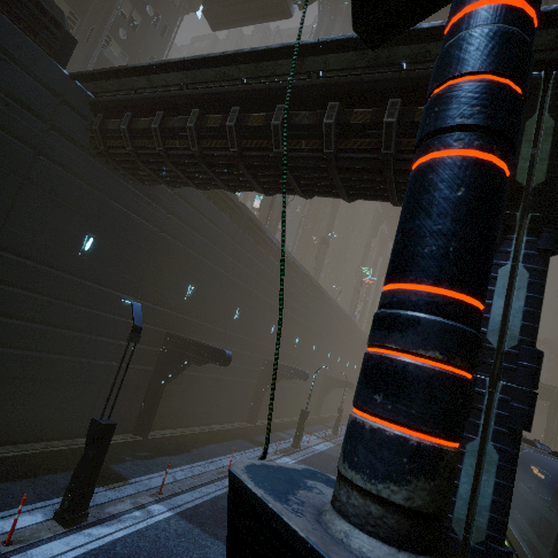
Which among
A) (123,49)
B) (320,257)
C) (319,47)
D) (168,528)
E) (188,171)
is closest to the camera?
(319,47)

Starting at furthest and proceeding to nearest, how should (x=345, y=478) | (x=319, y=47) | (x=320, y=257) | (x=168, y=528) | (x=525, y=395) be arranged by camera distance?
(x=320, y=257) > (x=168, y=528) > (x=319, y=47) > (x=525, y=395) > (x=345, y=478)

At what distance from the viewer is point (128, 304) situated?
15.2m

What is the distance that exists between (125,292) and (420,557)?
53.2 ft

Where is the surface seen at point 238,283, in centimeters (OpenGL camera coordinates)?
(-261, -26, -2291)

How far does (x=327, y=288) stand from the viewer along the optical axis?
76.1 meters

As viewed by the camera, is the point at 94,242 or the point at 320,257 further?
the point at 320,257

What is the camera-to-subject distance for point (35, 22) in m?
10.6

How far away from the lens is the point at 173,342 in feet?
56.8

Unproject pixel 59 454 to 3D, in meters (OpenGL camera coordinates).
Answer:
(-7.63, -6.07, -12.28)

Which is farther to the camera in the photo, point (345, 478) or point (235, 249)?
point (235, 249)

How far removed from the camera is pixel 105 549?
8311 mm

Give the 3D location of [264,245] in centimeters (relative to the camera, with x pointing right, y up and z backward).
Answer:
(-108, 240, -2611)

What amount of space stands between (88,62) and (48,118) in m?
14.2

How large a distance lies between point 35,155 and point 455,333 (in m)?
13.6

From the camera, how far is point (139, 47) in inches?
974

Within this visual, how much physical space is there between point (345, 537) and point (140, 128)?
40.2 feet

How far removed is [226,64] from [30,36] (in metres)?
6.38

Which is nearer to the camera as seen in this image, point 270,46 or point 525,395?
point 525,395

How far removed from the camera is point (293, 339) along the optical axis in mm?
33858

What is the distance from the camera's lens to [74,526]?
870 cm

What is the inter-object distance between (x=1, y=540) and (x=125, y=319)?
8.72m

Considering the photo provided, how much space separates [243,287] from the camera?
23.7 meters
